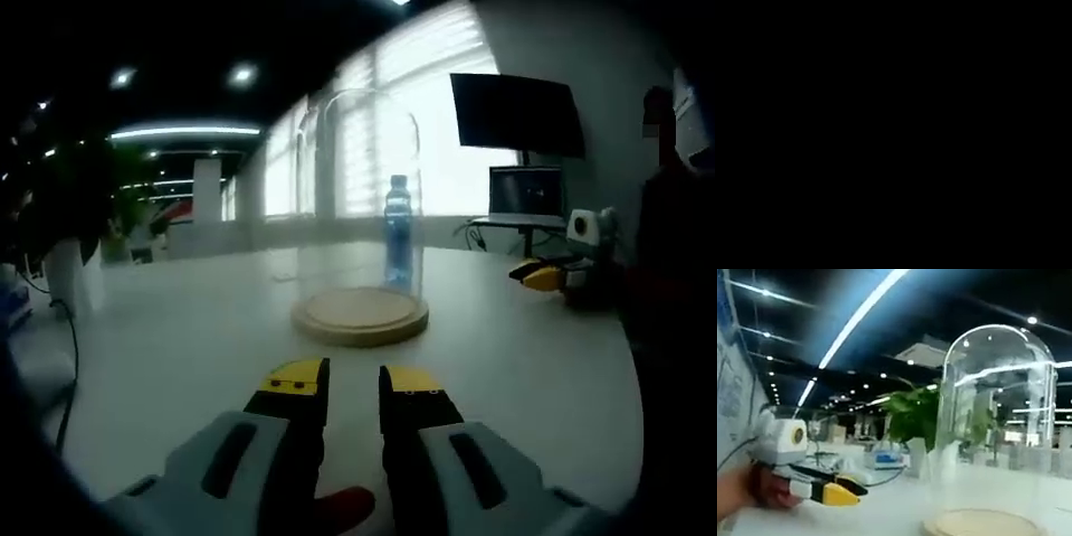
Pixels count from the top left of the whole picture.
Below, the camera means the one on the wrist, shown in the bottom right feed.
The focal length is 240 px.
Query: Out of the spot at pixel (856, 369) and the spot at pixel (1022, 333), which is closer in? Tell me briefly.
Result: the spot at pixel (1022, 333)
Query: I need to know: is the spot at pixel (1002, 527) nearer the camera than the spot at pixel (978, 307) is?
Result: yes
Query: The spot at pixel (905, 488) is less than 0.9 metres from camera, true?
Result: yes
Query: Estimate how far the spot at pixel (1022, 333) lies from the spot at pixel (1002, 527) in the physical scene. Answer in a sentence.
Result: I get 0.25 metres.
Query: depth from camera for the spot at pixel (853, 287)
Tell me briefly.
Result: Roughly 3.02 metres.
